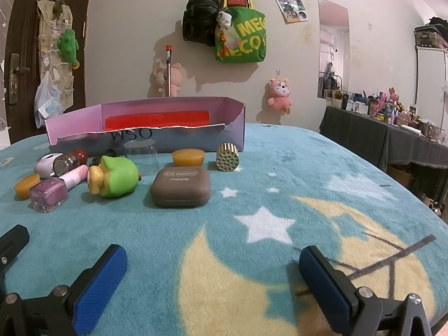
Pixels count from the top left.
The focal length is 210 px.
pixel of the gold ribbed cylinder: (228,156)
